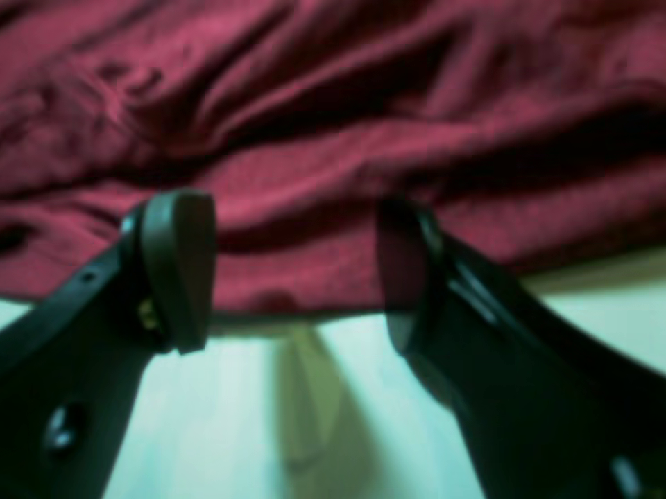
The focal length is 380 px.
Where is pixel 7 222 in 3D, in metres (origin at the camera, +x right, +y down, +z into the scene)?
(-0.197, -0.016, 0.210)

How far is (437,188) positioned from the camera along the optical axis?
0.474ft

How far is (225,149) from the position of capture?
0.585 ft

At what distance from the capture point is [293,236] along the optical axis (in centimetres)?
15.0

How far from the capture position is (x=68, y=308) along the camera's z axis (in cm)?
6.3

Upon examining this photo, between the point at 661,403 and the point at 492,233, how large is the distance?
90mm

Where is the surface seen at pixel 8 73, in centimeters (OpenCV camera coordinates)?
(-24.7, -13.4, 26.4)

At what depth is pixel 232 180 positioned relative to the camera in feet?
0.574

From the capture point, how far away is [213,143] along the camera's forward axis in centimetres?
17.7

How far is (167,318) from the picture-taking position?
0.279ft

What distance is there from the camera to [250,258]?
0.503ft

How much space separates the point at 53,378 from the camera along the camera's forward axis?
5.7cm

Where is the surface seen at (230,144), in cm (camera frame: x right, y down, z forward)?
(-4.9, -5.0, 17.7)
